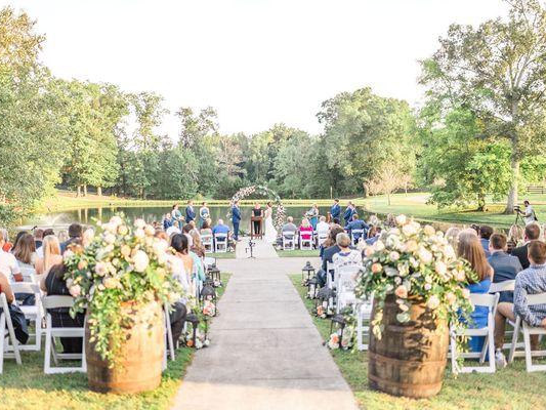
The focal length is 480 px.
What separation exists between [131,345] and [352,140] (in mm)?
53685

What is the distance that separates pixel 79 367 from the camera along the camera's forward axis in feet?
17.3

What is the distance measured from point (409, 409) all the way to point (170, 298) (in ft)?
7.78

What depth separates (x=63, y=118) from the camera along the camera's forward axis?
24.4 meters

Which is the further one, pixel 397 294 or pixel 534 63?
pixel 534 63

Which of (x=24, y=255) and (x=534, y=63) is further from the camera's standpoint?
(x=534, y=63)

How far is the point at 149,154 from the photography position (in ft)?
204

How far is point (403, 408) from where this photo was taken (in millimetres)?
4284

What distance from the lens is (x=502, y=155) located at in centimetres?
2949

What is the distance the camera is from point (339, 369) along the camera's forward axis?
540cm

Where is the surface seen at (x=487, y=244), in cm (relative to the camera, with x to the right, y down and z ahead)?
(378, 70, 854)

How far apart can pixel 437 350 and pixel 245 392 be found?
1.88m

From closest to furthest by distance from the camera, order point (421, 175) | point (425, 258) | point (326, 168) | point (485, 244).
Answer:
1. point (425, 258)
2. point (485, 244)
3. point (421, 175)
4. point (326, 168)

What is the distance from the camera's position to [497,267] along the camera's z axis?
626 centimetres

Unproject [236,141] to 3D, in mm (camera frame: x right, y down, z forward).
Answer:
(-5980, -10210, 77653)

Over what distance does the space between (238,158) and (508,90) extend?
155ft

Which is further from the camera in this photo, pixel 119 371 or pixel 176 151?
pixel 176 151

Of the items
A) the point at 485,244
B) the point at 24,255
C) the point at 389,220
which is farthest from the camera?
the point at 389,220

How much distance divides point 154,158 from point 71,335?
2289 inches

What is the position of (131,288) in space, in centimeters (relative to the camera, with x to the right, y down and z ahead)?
(-129, 76, 436)

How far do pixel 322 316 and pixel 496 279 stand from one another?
2.71 metres

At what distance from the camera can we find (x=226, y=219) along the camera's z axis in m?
35.2

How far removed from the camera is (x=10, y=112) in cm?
1867
